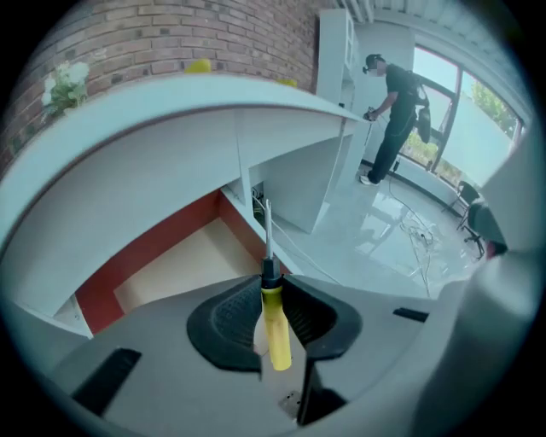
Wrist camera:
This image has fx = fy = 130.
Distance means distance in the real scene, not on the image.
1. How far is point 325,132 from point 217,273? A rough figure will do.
448 mm
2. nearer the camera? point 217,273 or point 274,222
point 217,273
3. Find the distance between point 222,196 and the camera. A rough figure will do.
197 mm
